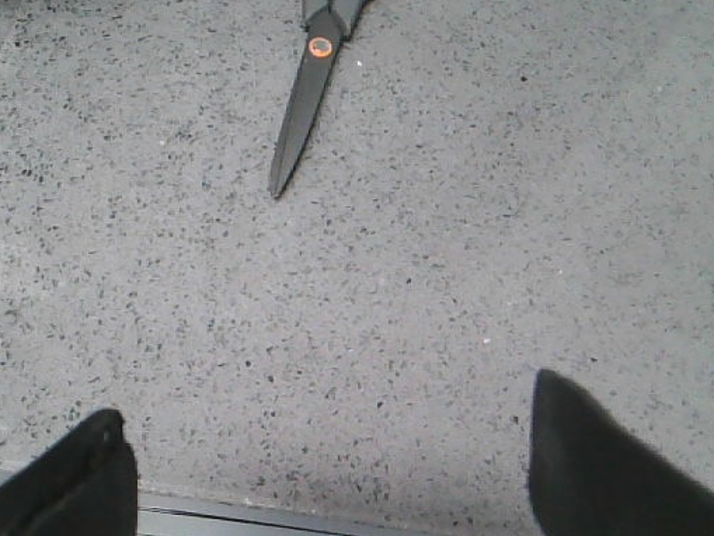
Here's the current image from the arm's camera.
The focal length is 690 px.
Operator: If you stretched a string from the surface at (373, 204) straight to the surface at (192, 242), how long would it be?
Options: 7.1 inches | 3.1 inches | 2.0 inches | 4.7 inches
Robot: 3.1 inches
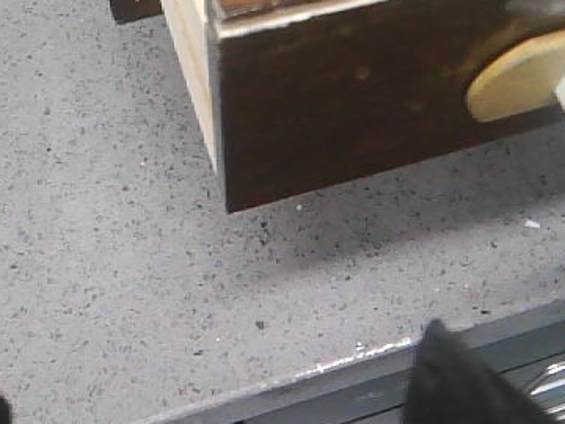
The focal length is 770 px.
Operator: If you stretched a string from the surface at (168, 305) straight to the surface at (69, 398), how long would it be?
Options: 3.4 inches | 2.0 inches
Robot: 2.0 inches
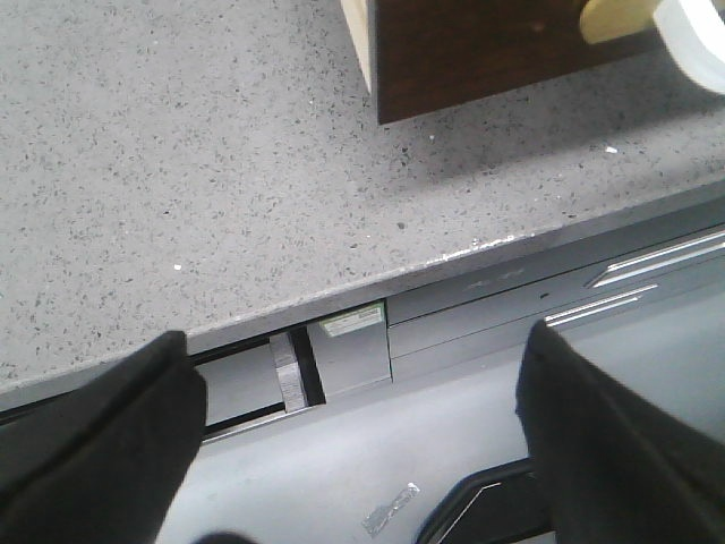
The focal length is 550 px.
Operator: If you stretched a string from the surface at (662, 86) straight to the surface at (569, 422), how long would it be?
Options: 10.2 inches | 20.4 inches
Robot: 10.2 inches
